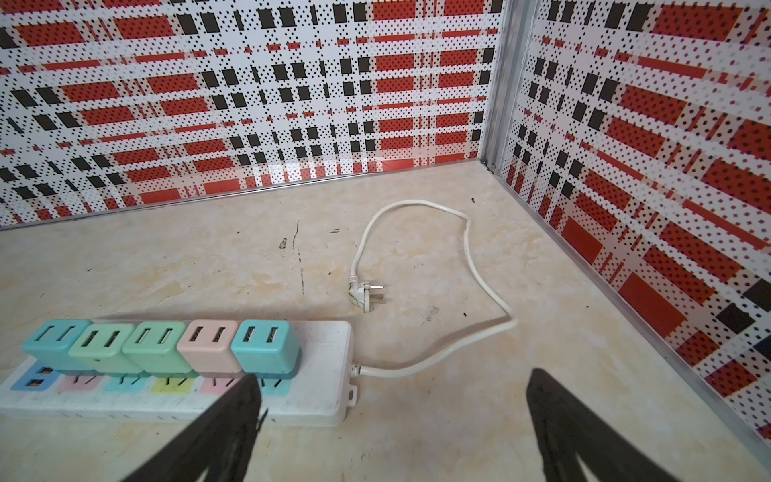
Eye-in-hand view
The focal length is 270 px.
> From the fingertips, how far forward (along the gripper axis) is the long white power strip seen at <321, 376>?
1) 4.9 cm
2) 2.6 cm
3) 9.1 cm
3
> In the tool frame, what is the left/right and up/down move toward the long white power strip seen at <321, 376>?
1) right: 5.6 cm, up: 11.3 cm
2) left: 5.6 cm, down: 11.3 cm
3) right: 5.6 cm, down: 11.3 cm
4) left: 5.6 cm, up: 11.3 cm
2
